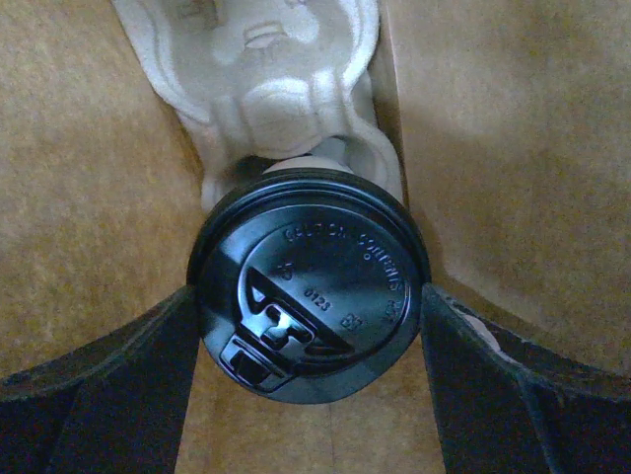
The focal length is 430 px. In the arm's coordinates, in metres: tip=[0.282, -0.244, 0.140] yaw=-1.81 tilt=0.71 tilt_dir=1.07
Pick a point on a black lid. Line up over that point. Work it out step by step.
Black lid: pixel (308, 269)
Spot straight below the gripper: (310, 291)
Offset right in the image: about 0.000 m
Offset up in the image: about 0.011 m
Image right, in the arm's axes = (cos(yaw), sin(yaw)) = (cos(-1.81), sin(-1.81)) = (-0.237, -0.972)
Image up, in the arm's axes = (-sin(yaw), cos(yaw)) = (0.972, -0.237)
Move = offset right * image right + offset up * image up = 0.000 * (-0.237, -0.972) + 0.011 * (0.972, -0.237) = (0.011, -0.003) m
Goal = tip + move = (0.282, -0.244) + (0.011, -0.003) = (0.293, -0.247) m
Distance to move = sqrt(0.011^2 + (-0.003)^2) = 0.011 m
Lined up already (within 0.02 m)? 0.011 < 0.02, so yes
